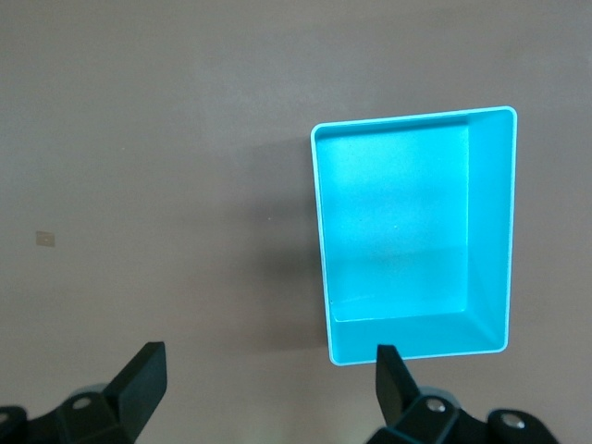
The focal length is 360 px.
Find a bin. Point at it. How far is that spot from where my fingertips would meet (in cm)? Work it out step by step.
Where the fingertips would meet: pixel (274, 353), depth ≈ 16.4 cm
Bin: pixel (490, 232), depth ≈ 48.1 cm
Ahead = object depth - fingertip depth = 48.1 - 16.4 = 31.7 cm
Right of the fingertips ≈ 27.1 cm
Down from the fingertips ≈ -4.7 cm
Straight-line distance = sqrt(ahead^2 + right^2 + down^2) = sqrt(31.7^2 + 27.1^2 + (-4.7)^2) = 42.0 cm
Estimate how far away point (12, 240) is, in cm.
55.7
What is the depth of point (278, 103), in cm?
50.9
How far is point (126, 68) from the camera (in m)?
0.501
